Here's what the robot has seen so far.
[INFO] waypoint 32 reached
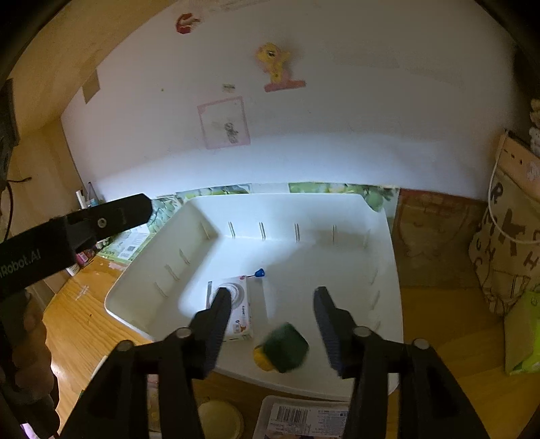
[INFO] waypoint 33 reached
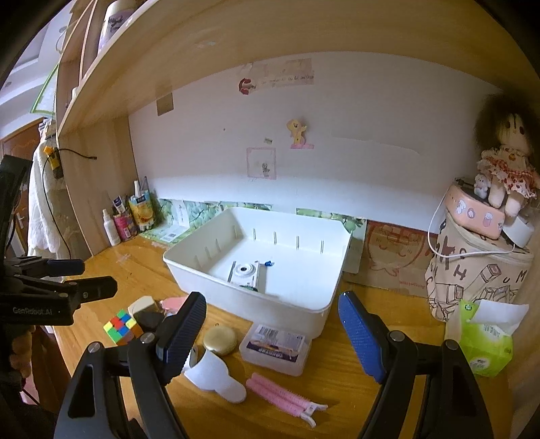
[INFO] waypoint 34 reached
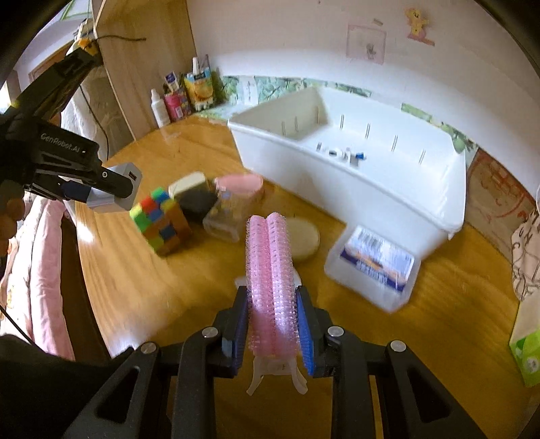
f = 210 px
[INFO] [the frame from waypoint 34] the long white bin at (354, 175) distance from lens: 17cm
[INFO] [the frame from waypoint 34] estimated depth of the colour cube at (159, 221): 21cm
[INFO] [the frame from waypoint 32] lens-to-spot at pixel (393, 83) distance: 16cm
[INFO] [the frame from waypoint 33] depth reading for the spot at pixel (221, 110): 41cm
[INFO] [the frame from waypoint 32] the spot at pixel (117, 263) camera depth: 39cm
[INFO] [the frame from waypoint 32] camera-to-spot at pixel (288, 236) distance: 34cm
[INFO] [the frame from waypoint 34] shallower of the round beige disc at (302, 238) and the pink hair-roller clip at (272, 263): the pink hair-roller clip
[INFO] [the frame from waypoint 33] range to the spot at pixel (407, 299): 33cm
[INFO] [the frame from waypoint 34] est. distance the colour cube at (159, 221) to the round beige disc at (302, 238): 16cm
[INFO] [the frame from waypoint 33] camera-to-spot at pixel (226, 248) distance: 53cm
